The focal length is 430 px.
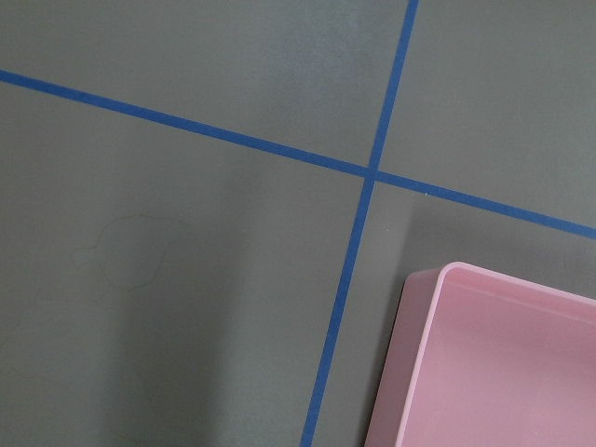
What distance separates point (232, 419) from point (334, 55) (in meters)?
0.35

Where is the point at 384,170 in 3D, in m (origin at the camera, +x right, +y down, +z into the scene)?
(0.082, -0.049, 0.414)

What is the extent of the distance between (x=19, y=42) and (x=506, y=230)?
19.50 inches

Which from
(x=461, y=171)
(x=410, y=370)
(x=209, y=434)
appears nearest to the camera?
(x=410, y=370)

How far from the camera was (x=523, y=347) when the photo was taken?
40.8 centimetres

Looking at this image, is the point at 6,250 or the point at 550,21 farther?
the point at 550,21

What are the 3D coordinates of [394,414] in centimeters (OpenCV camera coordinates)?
(7.1, 14.4, 32.1)

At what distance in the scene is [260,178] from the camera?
0.41 meters

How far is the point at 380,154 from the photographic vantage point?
0.41 m

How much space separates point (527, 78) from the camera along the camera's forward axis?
1.415ft

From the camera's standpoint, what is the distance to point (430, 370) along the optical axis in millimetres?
400

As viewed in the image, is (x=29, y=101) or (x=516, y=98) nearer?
(x=29, y=101)

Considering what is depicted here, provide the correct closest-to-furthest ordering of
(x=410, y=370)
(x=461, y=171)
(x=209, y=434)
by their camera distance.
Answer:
(x=410, y=370) → (x=209, y=434) → (x=461, y=171)

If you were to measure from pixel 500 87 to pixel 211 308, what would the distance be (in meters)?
0.35

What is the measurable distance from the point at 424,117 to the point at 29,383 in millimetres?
438

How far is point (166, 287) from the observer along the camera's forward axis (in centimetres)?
39.3

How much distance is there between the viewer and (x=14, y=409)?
0.38 m

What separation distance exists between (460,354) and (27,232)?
0.41m

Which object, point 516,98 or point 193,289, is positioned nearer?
point 193,289

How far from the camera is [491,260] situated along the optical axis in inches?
16.31

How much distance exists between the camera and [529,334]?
0.41 metres

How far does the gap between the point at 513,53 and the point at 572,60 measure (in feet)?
0.20

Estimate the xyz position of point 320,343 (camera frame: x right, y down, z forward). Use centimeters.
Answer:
(2.0, 11.2, 39.8)
